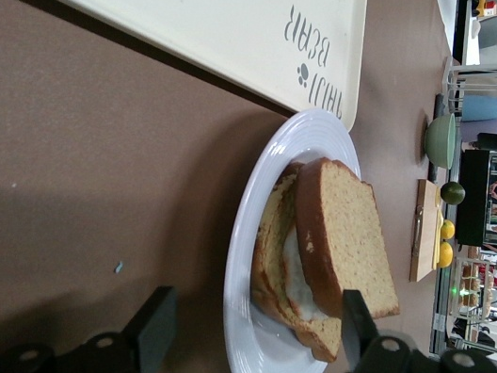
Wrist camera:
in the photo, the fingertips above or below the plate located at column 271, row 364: above
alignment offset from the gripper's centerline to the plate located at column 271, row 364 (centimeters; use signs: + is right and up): (0.4, -7.0)
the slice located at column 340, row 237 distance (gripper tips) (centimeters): 8.3
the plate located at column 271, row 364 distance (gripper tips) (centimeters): 10.1
